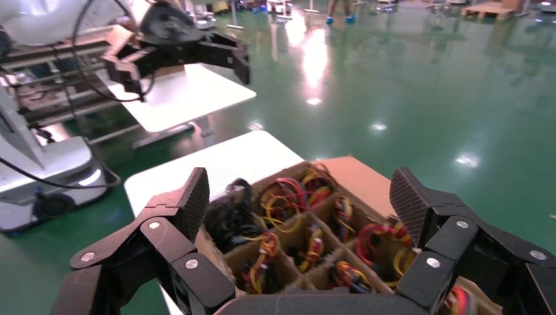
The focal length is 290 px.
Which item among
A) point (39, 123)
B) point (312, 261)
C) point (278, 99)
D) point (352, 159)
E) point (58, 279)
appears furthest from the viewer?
point (278, 99)

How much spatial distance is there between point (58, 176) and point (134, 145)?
2.252 feet

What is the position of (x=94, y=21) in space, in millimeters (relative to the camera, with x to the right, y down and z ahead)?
(-330, -246, 503)

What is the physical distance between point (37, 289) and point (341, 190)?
154.5 cm

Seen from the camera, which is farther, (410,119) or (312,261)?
(410,119)

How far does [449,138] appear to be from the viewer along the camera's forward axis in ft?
7.08

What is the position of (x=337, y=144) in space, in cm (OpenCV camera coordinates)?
(43.6, -12.6, 218.6)

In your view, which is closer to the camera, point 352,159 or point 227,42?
point 227,42

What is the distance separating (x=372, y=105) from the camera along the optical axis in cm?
262.7

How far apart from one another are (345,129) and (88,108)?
1.92 m

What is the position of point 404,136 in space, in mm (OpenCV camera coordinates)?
(963, -184, 2214)

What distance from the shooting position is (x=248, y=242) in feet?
1.41

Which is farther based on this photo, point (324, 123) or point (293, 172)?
point (324, 123)

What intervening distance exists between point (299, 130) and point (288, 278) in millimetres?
2009

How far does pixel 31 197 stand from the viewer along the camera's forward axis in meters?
1.52

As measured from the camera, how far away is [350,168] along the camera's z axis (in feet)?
1.95

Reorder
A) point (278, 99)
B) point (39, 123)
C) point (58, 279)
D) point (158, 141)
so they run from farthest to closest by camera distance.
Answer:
1. point (278, 99)
2. point (158, 141)
3. point (39, 123)
4. point (58, 279)

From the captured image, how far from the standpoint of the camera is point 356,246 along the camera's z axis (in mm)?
436

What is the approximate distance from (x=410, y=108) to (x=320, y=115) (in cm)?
81.8

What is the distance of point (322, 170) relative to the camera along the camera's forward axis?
51.1cm

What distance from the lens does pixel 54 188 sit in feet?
5.20

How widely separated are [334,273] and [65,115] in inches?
84.73

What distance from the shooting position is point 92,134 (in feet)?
7.58
